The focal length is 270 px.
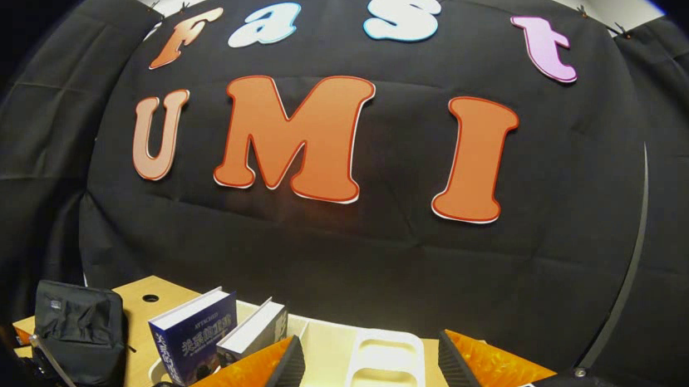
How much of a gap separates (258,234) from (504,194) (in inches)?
23.10

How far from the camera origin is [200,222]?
0.652 meters

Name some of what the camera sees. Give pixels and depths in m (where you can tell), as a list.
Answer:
- black cloth wall [366, 264]: 0.589 m
- schoolbag [80, 335]
- blue book [192, 335]: 0.249 m

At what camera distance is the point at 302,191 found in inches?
22.97

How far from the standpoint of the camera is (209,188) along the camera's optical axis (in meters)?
0.631

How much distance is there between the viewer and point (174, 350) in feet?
0.685

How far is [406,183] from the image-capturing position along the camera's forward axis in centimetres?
54.8

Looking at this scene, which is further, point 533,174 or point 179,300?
point 179,300

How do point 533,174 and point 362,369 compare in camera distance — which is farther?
point 533,174

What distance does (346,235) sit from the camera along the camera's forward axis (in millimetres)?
587

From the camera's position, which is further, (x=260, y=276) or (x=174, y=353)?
(x=260, y=276)

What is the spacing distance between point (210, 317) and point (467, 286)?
0.553m

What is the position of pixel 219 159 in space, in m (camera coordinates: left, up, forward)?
(0.314, 0.102, 0.614)

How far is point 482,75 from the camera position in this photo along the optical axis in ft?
1.626

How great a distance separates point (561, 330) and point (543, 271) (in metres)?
0.285

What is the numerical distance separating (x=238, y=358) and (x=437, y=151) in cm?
53.1

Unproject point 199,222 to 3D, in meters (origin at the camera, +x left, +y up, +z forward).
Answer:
(0.398, -0.081, 0.653)

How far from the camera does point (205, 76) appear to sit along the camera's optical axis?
0.615 m
